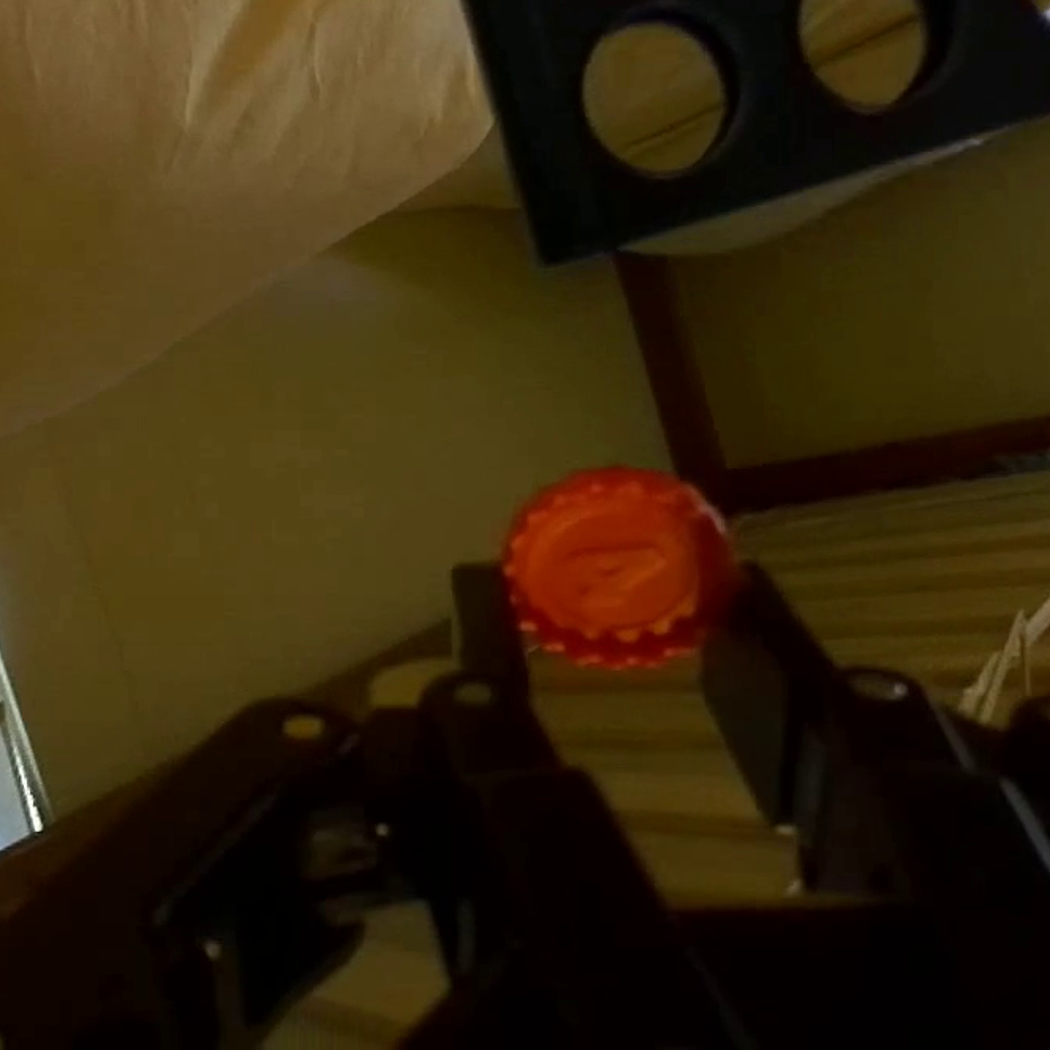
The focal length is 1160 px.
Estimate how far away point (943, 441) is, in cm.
177.8
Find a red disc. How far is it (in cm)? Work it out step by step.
Position in the image: (614, 562)
Edges: (502, 568), (737, 568)
Apparent size = 737 - 502 = 235 px
Real size: about 3.1 cm
Distance from the camera = focal length * real size / apparent size = 1160 * 3.1 / 235 = 15.3 cm
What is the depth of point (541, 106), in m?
0.182
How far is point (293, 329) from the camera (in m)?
1.621
